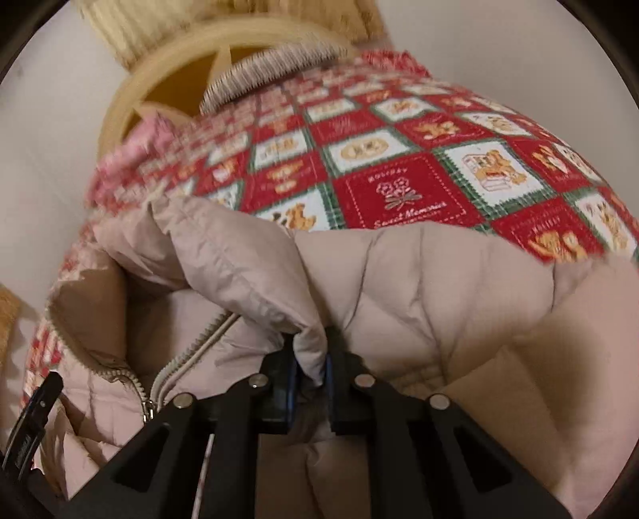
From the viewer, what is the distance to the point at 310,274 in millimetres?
114

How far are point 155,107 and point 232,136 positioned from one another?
108.3 centimetres

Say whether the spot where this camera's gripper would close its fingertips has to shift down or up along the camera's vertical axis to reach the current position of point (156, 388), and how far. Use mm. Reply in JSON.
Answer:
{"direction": "down", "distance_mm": 32}

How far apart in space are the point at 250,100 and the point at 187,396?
0.91 metres

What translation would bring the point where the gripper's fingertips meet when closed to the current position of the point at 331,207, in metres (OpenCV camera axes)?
(0.013, -0.083, 0.041)

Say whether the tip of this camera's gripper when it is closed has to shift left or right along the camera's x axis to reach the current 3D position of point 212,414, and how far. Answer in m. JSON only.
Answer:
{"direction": "left", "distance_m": 0.031}

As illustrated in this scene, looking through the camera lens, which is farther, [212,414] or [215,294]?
[215,294]

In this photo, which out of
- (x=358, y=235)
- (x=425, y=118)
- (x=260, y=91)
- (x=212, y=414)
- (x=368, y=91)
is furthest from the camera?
(x=260, y=91)

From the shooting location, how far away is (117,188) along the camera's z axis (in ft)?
2.42

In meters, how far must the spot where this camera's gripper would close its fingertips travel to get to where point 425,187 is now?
0.13

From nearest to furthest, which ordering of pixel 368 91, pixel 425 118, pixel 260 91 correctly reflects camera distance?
pixel 425 118, pixel 368 91, pixel 260 91

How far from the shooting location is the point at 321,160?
21.9 centimetres

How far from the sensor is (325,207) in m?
0.17

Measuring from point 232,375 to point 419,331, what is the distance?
0.291ft

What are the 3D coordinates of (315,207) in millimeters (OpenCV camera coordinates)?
(2, -48, 176)

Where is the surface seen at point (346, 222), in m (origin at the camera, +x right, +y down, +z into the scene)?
(0.022, -0.032, 0.157)

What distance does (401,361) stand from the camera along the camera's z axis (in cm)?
8.5

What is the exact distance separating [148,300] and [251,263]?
0.11m

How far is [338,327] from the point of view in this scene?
0.337 feet

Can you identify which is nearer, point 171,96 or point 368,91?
point 368,91

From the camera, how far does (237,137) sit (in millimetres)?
374

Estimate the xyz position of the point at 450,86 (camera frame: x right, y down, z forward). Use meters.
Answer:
(0.268, -0.359, 0.309)

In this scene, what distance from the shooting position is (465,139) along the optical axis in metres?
0.17

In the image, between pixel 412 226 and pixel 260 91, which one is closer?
pixel 412 226

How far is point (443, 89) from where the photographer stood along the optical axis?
295mm

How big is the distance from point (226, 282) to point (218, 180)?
0.24 m

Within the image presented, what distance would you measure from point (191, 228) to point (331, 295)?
67 mm
